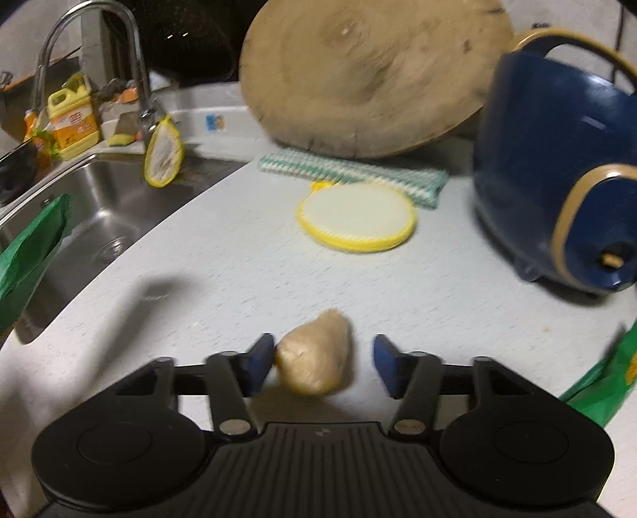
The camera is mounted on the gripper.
point (x=535, y=338) depth (from camera): 17.5 cm
point (x=143, y=390) camera distance: 6.7 cm
nearest to cam (point (x=169, y=208)|point (x=290, y=317)): point (x=290, y=317)
